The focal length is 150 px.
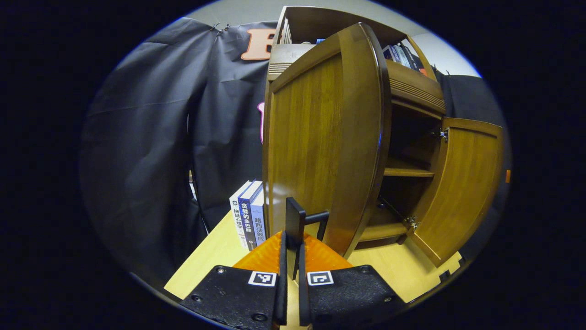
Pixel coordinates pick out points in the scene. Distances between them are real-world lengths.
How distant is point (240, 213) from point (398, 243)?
2.138ft

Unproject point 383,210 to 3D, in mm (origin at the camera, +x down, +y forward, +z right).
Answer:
(241, 578, 435)

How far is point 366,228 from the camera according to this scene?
1.510 ft

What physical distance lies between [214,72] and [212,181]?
618 mm

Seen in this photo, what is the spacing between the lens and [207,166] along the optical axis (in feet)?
1.919

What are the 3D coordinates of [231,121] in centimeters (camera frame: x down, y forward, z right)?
(-23.1, 59.8, -28.2)

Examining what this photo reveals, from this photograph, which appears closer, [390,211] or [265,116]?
[265,116]

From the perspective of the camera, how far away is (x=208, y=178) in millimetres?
602

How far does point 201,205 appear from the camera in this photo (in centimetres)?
60.7

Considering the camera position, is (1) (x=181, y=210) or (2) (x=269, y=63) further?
(1) (x=181, y=210)

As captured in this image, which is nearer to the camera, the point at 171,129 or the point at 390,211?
the point at 171,129

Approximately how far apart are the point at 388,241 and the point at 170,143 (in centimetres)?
97.1

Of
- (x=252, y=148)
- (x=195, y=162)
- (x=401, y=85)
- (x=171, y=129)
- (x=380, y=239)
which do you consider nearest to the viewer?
(x=401, y=85)

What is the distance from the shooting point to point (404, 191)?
1.630 ft

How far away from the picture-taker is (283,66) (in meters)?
0.257

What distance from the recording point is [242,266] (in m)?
0.070

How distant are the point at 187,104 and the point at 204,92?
0.133m

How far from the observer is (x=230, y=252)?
0.409 metres

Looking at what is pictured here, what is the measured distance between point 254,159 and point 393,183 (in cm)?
70.1

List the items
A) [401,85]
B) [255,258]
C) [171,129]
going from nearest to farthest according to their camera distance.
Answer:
[255,258], [401,85], [171,129]

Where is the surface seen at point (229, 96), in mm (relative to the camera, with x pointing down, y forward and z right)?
(-376, 569, -302)

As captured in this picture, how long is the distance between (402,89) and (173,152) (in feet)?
2.464

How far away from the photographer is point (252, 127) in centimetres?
65.1
